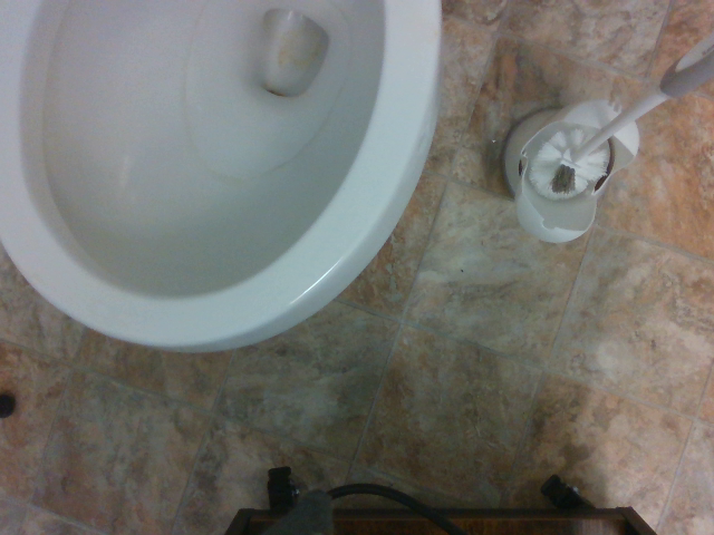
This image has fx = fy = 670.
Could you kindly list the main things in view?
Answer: Toilet bowl, toilet brush, brush holder, tile-patterned floor, black cable, wooden-looking edge with black fittings
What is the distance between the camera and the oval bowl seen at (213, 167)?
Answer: The camera is 70.4 cm from the oval bowl seen at (213, 167).
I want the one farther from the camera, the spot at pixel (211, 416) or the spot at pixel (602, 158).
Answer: The spot at pixel (211, 416), it's more distant.
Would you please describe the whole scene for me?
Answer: The view looks down on a white toilet bowl with no seat lowered over it, standing on a floor with a mottled brown and grey tile pattern. To its right, a white brush sits in an open white holder. At the bottom edge there is a dark wooden-looking piece with black fittings and a black cable.
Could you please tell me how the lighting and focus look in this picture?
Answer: The lighting is indoor and somewhat dim, with a slightly soft, grainy image and a bright reflection or two.
